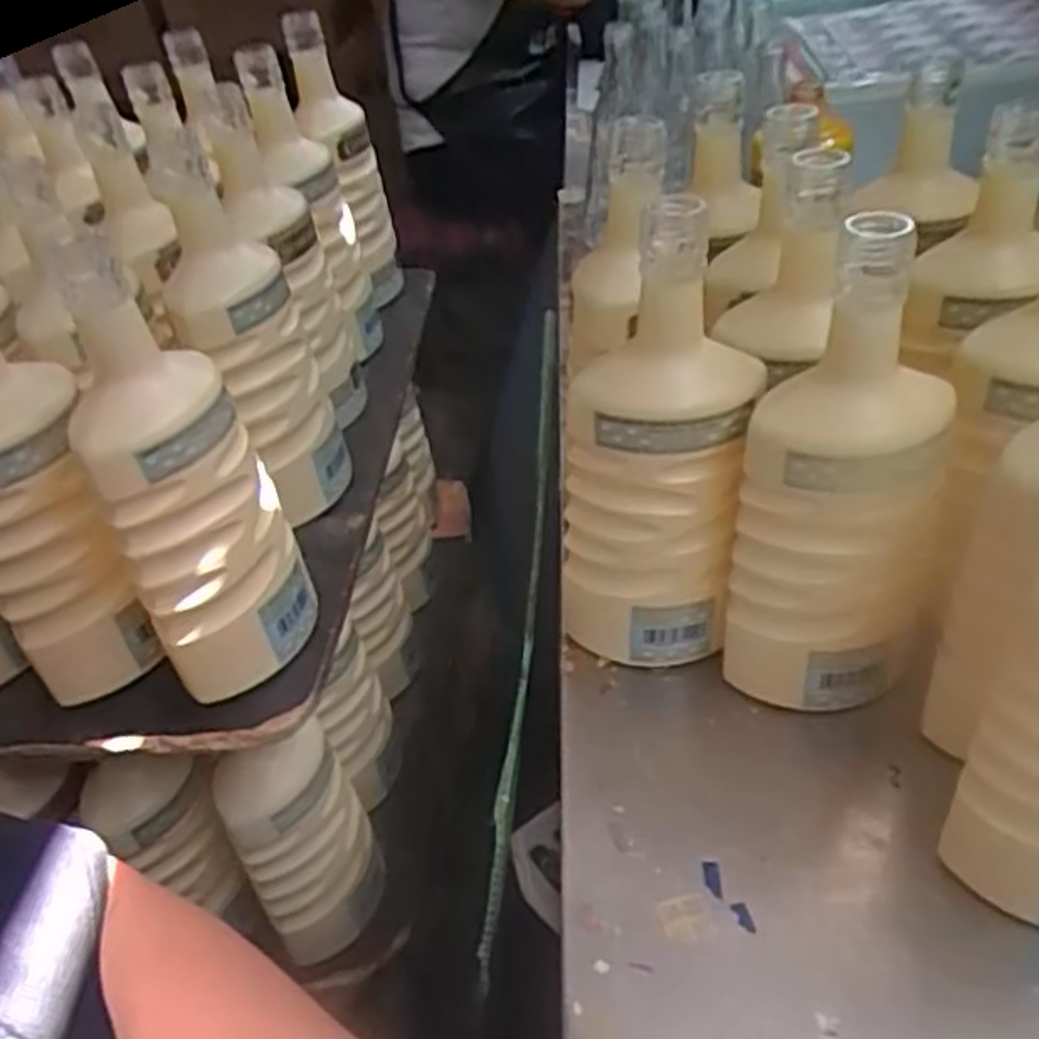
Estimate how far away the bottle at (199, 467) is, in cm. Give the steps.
Edges: (59, 242), (263, 684)
Actual size ≈ 24.5 cm
Apparent size = √((263 - 59)² + (684 - 242)²) = 487 px
Focal length ≈ 960 px
Distance = focal length · actual size / apparent size = 960 · 24.5 / 487 = 48.3 cm
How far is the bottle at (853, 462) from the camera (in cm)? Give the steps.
Edges: (875, 212), (814, 712)
Actual size ≈ 24.3 cm
Apparent size = √((875 - 814)² + (712 - 212)²) = 504 px
Distance = focal length · actual size / apparent size = 960 · 24.3 / 504 = 46.3 cm
